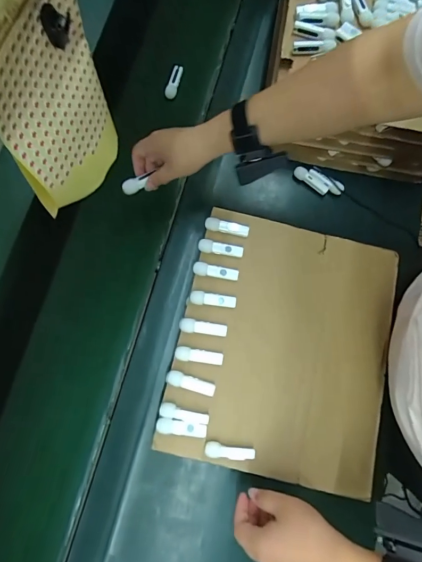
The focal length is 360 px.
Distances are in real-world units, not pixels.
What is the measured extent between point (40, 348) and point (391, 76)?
0.586 metres

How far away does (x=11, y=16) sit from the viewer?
14.8cm

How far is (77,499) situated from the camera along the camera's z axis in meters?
0.526

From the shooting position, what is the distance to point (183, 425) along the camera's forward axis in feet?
1.567

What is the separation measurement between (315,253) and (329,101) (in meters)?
0.236

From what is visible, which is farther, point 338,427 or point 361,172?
point 361,172

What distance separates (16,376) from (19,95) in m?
0.494

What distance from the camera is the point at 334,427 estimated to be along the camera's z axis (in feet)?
1.635

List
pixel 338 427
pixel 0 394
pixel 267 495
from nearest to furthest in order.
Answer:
pixel 267 495
pixel 338 427
pixel 0 394

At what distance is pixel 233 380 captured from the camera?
1.633 feet

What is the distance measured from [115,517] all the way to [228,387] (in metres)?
0.236

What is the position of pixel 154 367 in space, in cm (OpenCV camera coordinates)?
(-8.5, 13.0, 55.1)

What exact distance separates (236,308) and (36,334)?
31.7 centimetres

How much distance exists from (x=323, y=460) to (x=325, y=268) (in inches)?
10.48

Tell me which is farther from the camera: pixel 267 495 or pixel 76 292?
pixel 76 292

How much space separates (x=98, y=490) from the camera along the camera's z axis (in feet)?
1.718

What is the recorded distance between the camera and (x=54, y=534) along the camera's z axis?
521mm

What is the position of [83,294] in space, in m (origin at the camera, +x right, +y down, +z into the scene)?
(-0.203, 0.021, 0.580)

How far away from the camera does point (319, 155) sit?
0.582m

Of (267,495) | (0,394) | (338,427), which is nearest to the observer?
(267,495)

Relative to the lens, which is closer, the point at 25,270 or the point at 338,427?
the point at 338,427

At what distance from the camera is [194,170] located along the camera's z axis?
46.9 cm

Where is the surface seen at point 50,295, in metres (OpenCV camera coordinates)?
(-0.252, 0.021, 0.571)
